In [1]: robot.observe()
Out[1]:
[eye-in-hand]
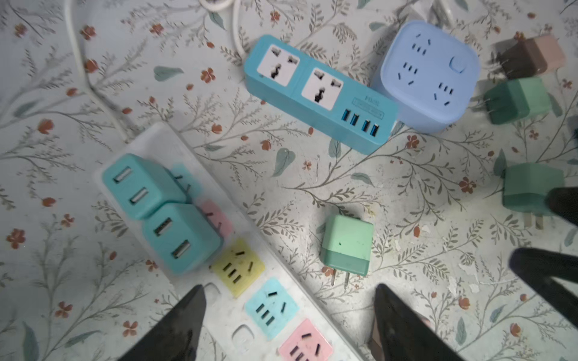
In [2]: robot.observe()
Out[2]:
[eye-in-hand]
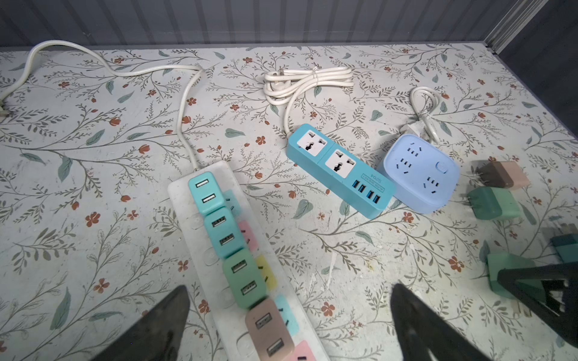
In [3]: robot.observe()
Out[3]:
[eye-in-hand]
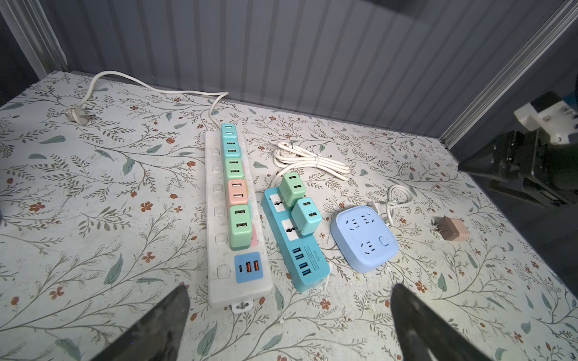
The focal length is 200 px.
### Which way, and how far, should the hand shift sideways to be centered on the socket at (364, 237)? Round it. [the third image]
Right: 13cm.

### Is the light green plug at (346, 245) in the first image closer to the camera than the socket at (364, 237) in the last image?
Yes.

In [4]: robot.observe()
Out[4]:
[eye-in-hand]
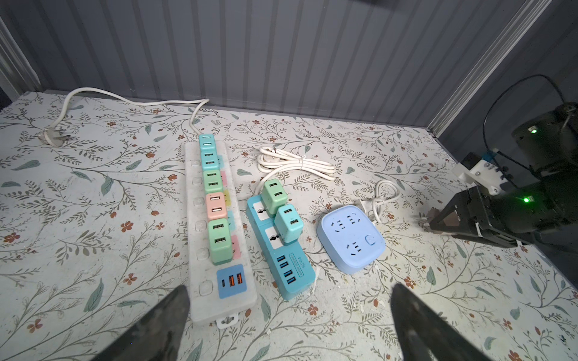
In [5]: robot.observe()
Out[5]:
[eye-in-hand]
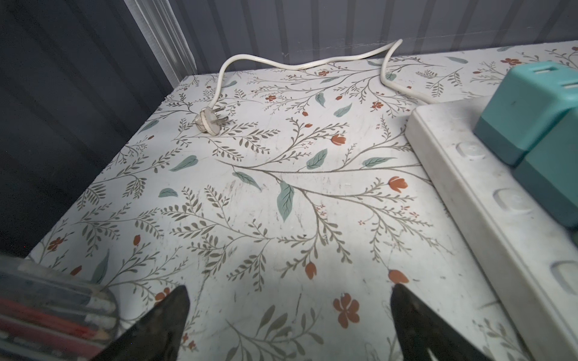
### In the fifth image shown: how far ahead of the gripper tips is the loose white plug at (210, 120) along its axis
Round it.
19cm.

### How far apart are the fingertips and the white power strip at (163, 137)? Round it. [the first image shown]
17cm.

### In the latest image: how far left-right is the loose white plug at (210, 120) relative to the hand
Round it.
Left: 9cm.

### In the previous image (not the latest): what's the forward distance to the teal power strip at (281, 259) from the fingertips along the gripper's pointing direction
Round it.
16cm.

